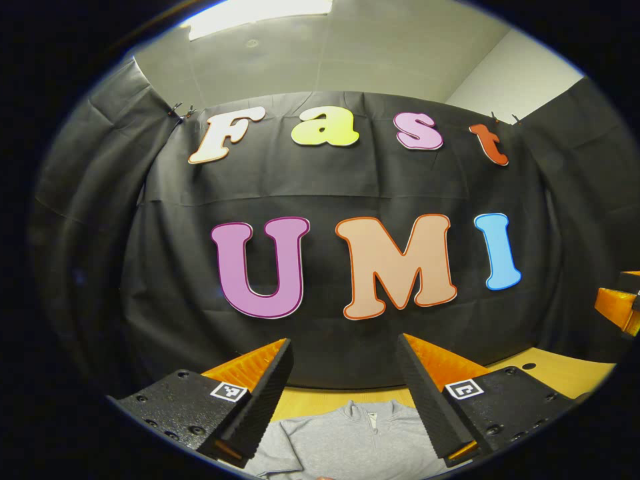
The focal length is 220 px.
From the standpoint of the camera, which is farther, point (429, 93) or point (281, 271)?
point (429, 93)

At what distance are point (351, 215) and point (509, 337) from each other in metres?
0.679

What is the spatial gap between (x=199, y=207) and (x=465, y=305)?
91.4cm

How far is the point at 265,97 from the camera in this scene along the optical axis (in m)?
0.748

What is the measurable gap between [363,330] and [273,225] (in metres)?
0.402

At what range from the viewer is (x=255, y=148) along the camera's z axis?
2.196ft

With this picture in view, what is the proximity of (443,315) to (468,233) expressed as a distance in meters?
0.292

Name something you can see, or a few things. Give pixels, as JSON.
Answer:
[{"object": "wooden table", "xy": [558, 373]}, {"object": "garment", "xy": [351, 441]}]

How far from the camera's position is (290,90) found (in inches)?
58.69

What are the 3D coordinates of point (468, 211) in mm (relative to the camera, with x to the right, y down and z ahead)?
(467, -108, 554)

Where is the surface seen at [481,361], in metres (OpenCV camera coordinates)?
(0.491, 0.440, 0.418)

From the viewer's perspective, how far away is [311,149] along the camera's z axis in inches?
25.40

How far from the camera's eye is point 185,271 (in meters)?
0.583

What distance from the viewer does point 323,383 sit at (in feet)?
1.651

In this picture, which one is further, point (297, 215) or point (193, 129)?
point (193, 129)

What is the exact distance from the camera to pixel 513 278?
18.14 inches

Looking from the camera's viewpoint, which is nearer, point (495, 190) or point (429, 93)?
point (495, 190)

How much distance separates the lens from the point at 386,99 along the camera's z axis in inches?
27.31
